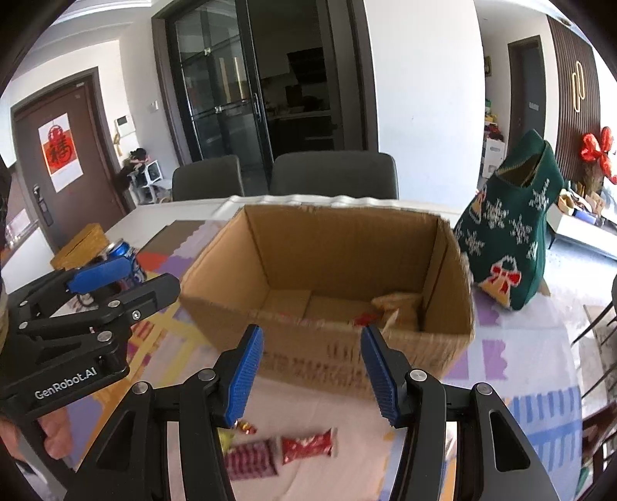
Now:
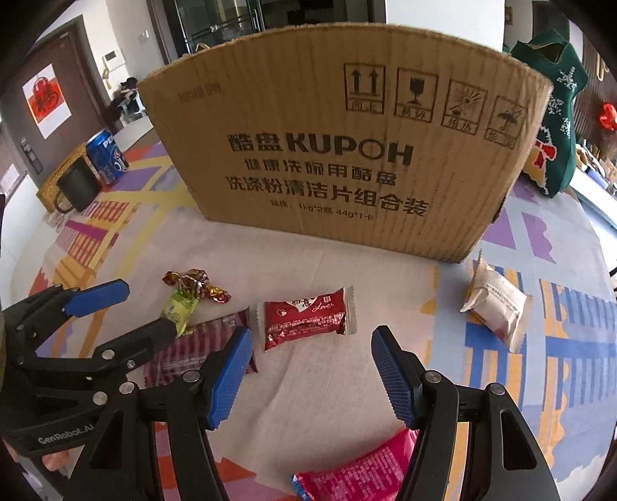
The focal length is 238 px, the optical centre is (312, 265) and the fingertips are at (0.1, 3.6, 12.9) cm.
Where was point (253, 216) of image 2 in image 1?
[266, 370]
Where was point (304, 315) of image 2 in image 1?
[306, 448]
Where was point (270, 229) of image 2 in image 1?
[279, 381]
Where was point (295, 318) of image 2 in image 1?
[301, 449]
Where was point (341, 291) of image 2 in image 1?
[330, 431]
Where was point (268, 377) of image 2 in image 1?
[285, 478]
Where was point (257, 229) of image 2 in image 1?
[269, 380]
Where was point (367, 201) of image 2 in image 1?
[349, 370]
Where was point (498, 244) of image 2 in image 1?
[453, 378]
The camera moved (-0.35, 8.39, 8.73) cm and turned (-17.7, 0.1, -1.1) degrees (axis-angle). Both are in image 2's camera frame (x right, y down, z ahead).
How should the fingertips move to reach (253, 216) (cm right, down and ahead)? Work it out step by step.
Match in image 1: (266, 370)
Lens distortion: too large to triangulate
Estimated depth: about 18.8 cm
Right of the camera: about -4.8 cm
Down from the camera: about -4.0 cm
From the fingertips = (right, down, depth) - fingertips = (-4.8, -4.0, 18.8) - (0.1, 3.6, 12.9) = (-4.9, -7.6, 5.9) cm
Would closing now pinch that exact spot? no
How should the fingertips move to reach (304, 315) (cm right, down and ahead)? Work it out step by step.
Match in image 1: (306, 448)
Lens distortion: too large to triangulate
Estimated depth: about 13.7 cm
Right of the camera = (x - centre x) * depth / focal length = (304 - 312) * 13.7 / 238 = -0.5 cm
Down from the camera = (y - centre y) * depth / focal length = (315 - 265) * 13.7 / 238 = 2.9 cm
From the fingertips = (right, down, depth) - fingertips = (-0.5, 2.9, 13.7) - (0.1, 3.6, 12.9) = (-0.6, -0.7, 0.8) cm
Would closing now pinch that exact spot? maybe
